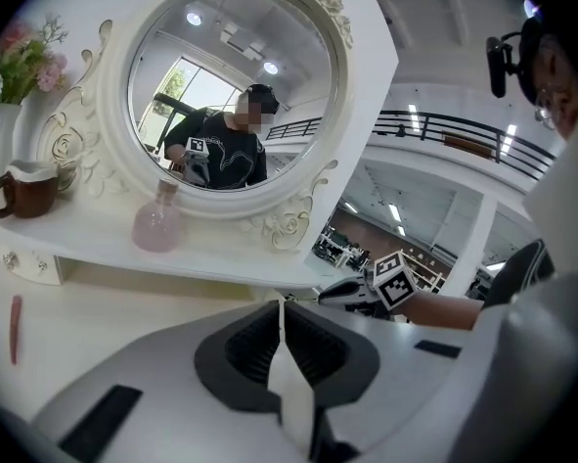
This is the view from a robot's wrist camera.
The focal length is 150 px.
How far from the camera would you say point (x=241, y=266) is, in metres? 0.280
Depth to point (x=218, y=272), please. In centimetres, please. 22.5
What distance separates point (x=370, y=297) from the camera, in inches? 9.9
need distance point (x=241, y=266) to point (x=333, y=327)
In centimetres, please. 24.6
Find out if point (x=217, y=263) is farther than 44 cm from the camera no
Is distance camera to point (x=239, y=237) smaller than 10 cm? no
